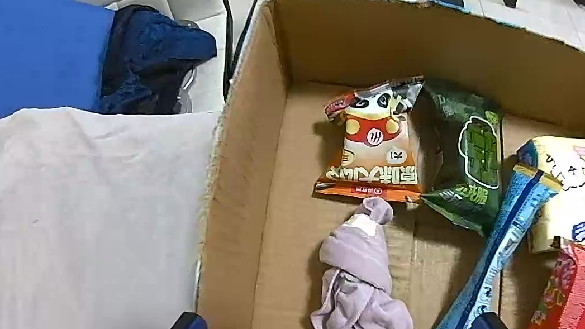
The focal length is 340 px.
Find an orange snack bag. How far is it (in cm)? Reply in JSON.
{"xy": [376, 161], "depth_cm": 22.1}
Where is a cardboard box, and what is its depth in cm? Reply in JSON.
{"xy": [314, 45], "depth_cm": 22.2}
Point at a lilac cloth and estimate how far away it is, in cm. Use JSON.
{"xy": [373, 325], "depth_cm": 19.2}
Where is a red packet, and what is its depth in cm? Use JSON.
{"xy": [584, 277], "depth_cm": 18.7}
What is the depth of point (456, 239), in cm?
24.9
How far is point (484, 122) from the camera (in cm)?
23.0
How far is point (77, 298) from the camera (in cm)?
22.4
